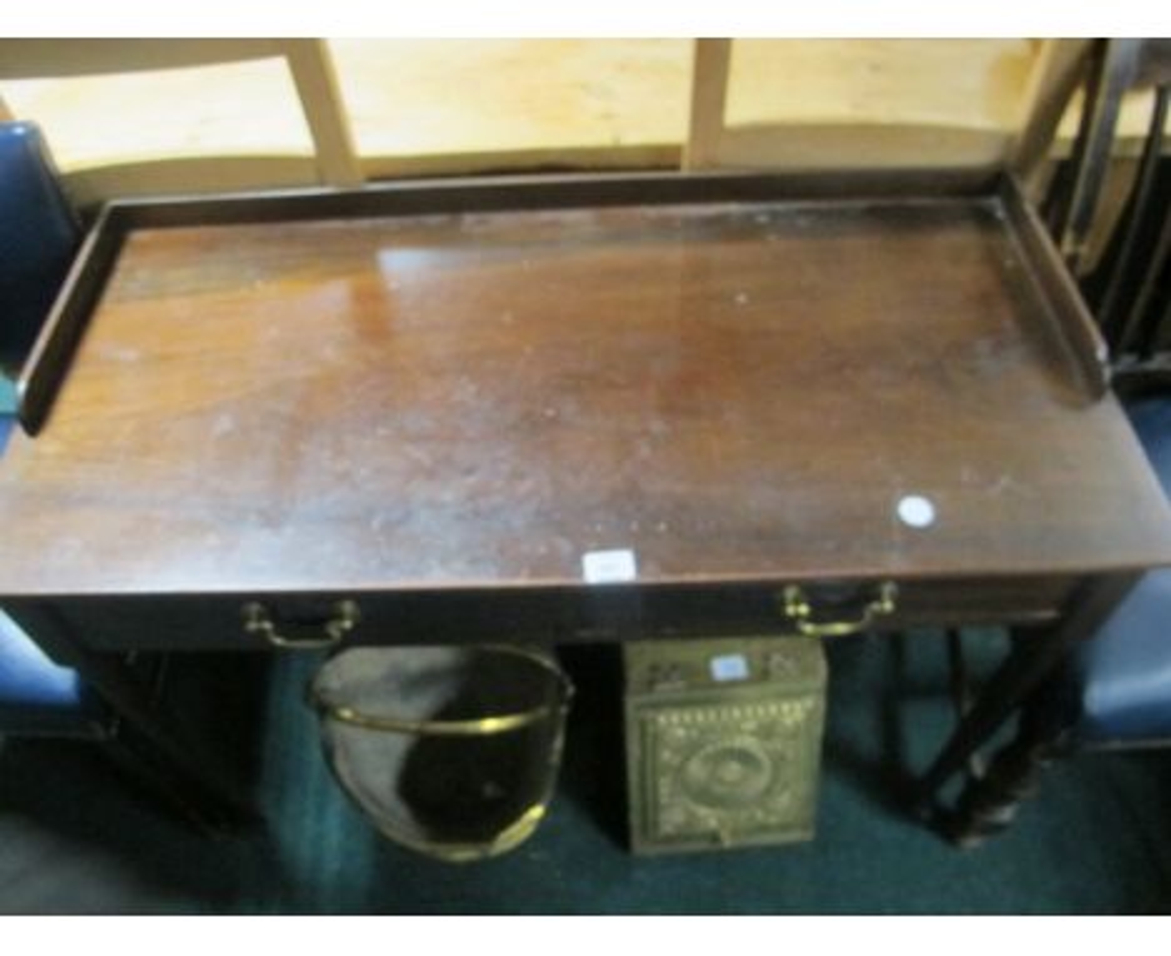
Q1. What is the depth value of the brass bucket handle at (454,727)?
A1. about 1.59 metres

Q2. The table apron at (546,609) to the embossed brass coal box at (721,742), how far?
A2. about 0.41 metres

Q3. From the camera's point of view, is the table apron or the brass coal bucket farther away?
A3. the brass coal bucket

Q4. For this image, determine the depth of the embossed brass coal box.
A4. about 1.64 metres

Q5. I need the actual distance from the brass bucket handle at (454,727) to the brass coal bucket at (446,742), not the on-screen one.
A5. about 0.24 metres

